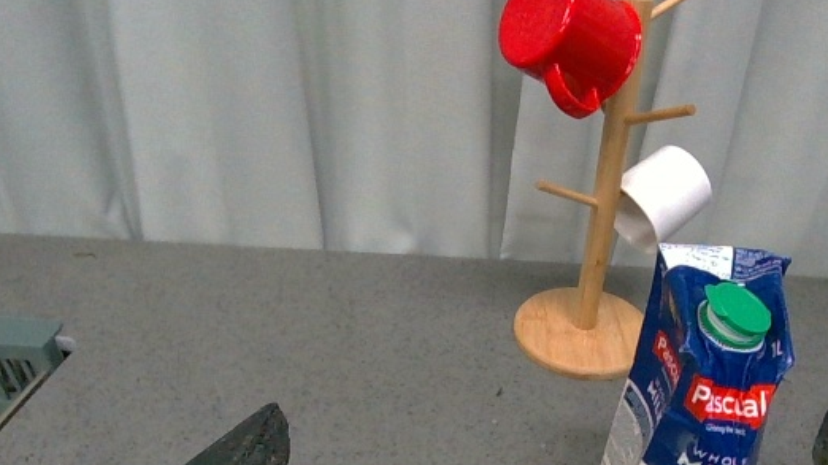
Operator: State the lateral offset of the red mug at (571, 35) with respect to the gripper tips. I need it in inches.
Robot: 1.7 in to the right.
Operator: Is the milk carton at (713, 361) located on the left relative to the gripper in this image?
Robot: No.
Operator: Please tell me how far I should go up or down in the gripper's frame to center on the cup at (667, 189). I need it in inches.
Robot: 4.0 in down.
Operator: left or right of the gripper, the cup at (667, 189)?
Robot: Right.
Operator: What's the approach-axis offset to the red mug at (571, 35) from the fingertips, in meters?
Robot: 0.340 m.
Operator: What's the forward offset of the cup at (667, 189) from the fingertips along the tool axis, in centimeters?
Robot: 41.1 cm.
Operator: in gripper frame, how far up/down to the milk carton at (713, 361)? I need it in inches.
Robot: 3.7 in down.
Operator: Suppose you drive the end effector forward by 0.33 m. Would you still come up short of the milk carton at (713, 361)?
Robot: No.
